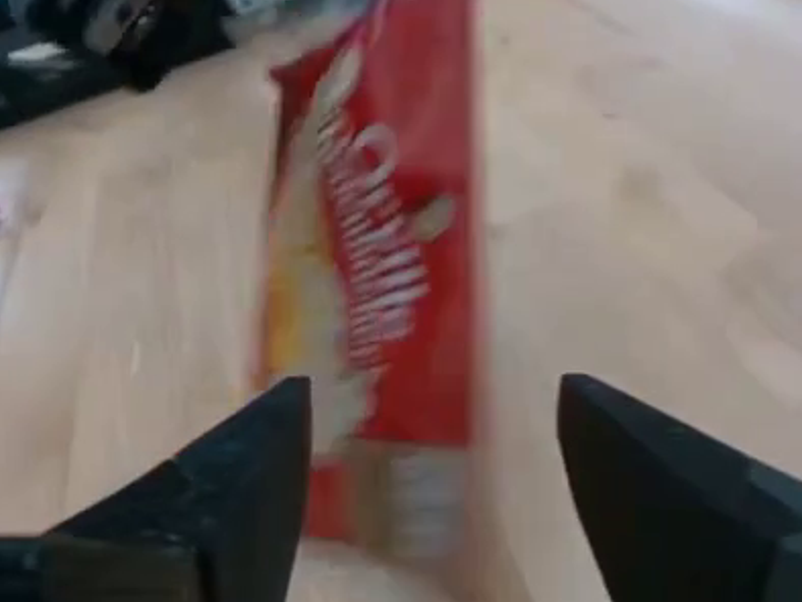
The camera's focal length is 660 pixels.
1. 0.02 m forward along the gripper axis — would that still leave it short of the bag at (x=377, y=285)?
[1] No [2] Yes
2
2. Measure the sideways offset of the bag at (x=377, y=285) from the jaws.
Left: 0.009 m.
